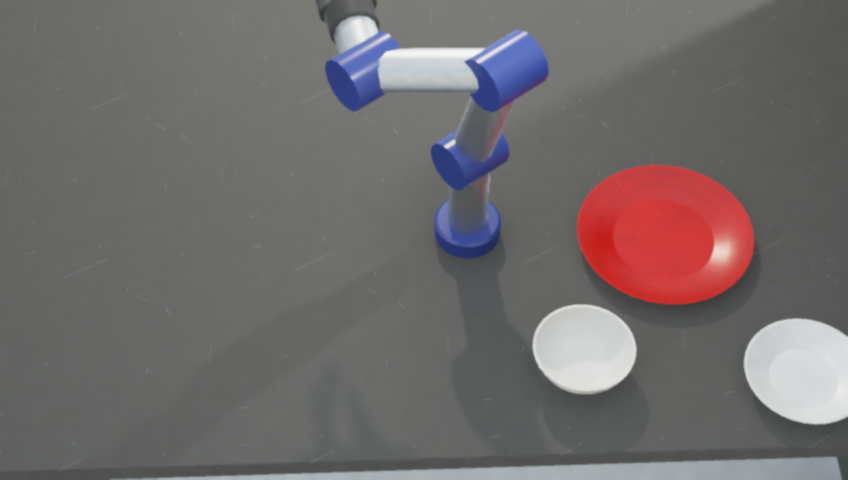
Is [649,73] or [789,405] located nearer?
[789,405]

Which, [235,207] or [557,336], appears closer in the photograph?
[557,336]

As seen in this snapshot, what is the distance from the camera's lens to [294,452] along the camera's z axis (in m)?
1.850

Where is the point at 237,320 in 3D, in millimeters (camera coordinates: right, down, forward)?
(-259, 112, 1976)

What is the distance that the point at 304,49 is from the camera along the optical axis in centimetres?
229.8

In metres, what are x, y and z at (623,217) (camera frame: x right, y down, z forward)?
(0.291, -0.033, 2.079)

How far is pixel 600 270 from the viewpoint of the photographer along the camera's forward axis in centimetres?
200.3

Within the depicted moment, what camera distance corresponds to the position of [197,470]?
72.68 inches

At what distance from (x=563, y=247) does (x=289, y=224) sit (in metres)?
0.400

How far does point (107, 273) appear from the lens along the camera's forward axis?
2.027 metres

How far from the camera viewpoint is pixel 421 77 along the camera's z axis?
68.37 inches

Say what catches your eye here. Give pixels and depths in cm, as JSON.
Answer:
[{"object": "bowl", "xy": [584, 349], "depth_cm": 194.0}]

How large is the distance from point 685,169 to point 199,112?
75.0 centimetres

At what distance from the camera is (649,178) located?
211.1cm

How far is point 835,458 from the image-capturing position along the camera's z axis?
8.649 feet

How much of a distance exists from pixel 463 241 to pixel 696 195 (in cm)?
36.1

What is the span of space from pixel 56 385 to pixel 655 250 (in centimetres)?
85.5
